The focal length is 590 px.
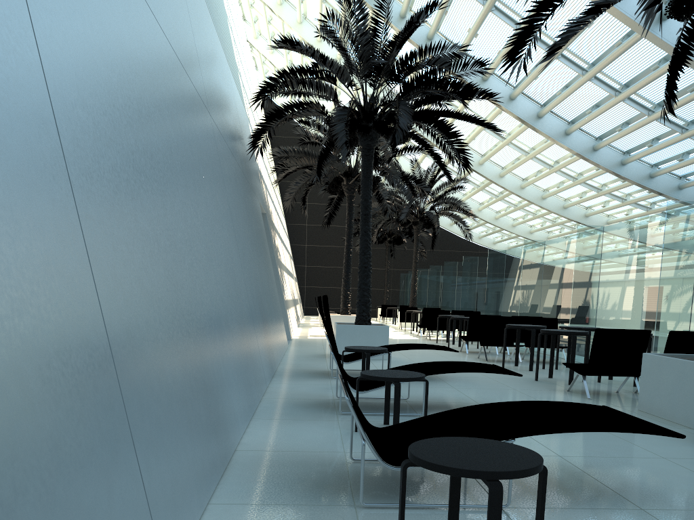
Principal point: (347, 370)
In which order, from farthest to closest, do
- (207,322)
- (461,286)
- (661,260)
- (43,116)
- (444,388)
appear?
(461,286) → (661,260) → (444,388) → (207,322) → (43,116)

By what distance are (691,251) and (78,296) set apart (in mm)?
8693

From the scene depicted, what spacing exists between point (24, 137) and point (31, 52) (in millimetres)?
408

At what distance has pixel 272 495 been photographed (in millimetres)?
3383

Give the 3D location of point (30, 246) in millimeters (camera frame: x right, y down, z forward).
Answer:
(-916, -356, 1708)

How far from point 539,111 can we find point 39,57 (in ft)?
57.8

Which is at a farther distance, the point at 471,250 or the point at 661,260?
the point at 471,250

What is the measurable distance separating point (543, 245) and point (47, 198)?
44.1 feet

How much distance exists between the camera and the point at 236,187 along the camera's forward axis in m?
8.33

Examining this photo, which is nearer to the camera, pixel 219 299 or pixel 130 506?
pixel 130 506

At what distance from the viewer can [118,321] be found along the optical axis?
2336 millimetres

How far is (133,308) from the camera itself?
8.39ft

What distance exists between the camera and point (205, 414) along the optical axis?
11.7 ft

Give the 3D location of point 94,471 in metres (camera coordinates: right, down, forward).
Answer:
(-0.79, 0.32, 1.85)

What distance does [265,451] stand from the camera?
14.2ft

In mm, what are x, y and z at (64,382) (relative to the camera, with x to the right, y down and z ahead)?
(-841, 37, 1757)

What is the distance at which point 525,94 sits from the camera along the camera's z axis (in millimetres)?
17058

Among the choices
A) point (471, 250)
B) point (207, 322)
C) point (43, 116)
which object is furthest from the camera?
point (471, 250)

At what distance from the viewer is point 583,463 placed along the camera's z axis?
170 inches

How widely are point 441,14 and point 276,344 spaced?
10.7 metres

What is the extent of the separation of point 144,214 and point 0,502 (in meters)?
2.06

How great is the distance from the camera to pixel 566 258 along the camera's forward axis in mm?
12694
